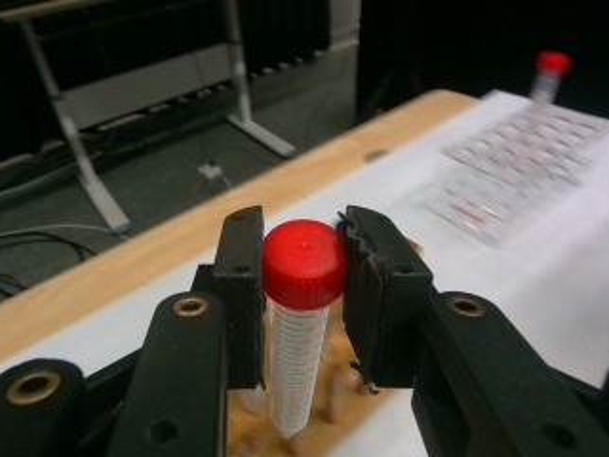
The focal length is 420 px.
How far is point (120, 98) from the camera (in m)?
1.62
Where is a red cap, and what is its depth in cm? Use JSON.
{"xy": [305, 254], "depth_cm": 8.8}
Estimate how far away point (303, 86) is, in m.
2.30
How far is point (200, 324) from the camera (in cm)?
6.6
